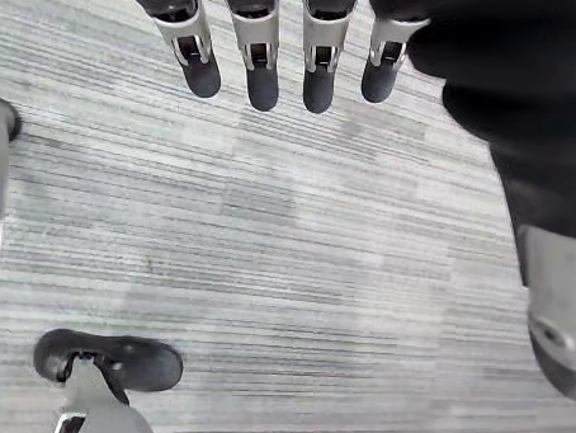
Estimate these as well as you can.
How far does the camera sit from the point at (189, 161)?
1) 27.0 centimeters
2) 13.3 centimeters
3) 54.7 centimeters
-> 3) 54.7 centimeters
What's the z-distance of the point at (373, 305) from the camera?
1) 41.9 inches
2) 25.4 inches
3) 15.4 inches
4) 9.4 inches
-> 2) 25.4 inches
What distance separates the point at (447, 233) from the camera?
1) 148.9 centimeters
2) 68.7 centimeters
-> 2) 68.7 centimeters
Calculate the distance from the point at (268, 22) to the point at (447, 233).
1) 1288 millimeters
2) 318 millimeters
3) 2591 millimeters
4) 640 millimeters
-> 4) 640 millimeters
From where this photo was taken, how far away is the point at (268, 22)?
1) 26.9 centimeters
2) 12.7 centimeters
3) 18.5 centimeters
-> 2) 12.7 centimeters
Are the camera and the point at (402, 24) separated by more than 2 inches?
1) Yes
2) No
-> 1) Yes
